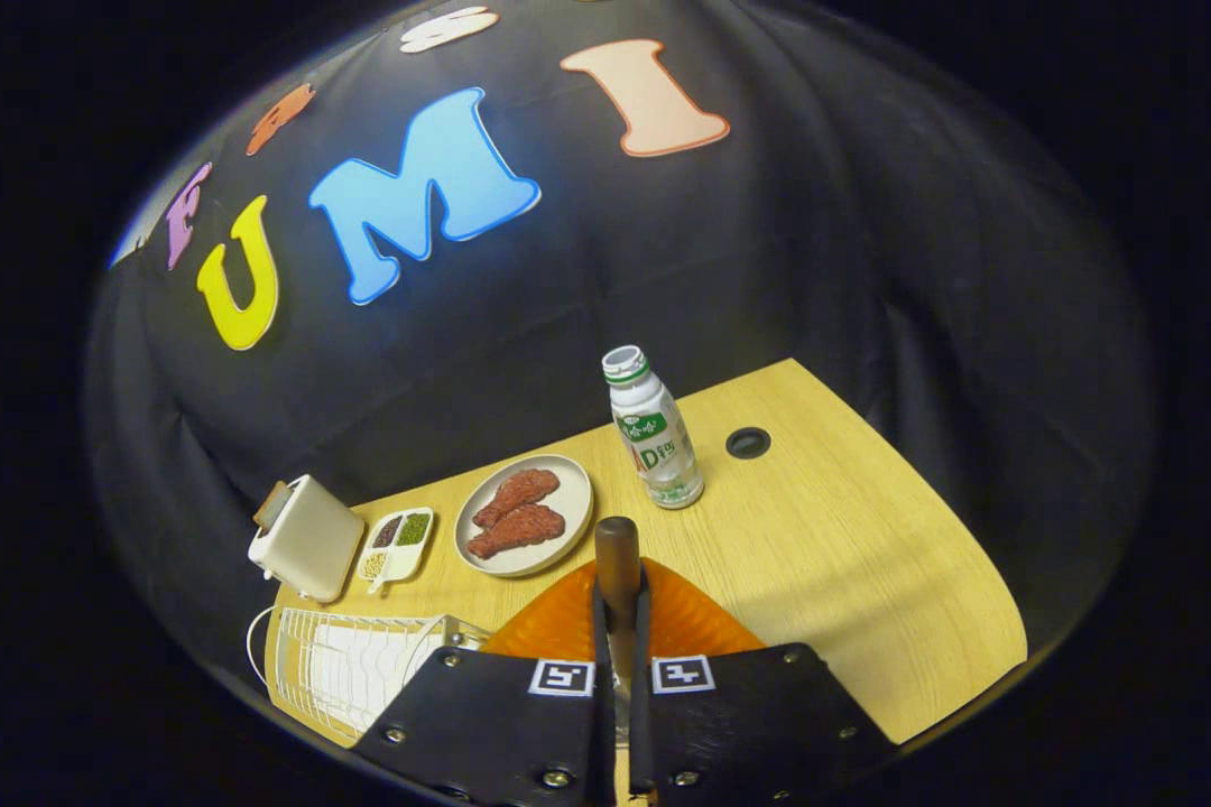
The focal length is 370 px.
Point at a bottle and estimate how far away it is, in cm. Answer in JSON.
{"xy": [645, 407], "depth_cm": 30.1}
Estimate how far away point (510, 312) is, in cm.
48.5
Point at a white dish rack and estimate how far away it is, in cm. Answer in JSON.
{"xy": [381, 651], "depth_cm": 28.6}
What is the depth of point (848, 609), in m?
0.213
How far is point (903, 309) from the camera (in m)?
0.467
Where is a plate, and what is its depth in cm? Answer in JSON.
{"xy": [516, 562], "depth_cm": 38.1}
